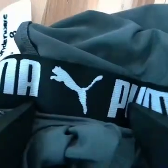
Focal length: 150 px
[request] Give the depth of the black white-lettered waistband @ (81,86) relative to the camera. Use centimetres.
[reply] The black white-lettered waistband @ (81,86) appears at a camera distance of 10.2 centimetres.
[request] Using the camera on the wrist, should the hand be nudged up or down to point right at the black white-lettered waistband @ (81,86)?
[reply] For pointing at the black white-lettered waistband @ (81,86), the required shift in the wrist image is up.
